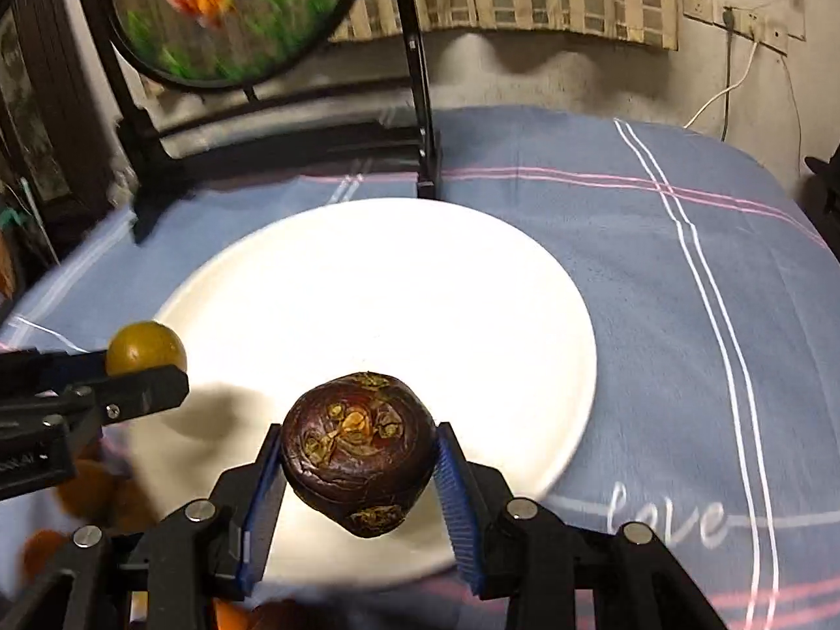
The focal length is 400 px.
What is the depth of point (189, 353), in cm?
24.6
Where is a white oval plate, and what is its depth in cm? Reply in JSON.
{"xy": [460, 308], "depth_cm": 23.2}
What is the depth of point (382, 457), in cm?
10.2
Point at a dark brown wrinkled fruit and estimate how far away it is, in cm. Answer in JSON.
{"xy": [359, 437], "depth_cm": 10.5}
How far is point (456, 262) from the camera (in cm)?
24.9
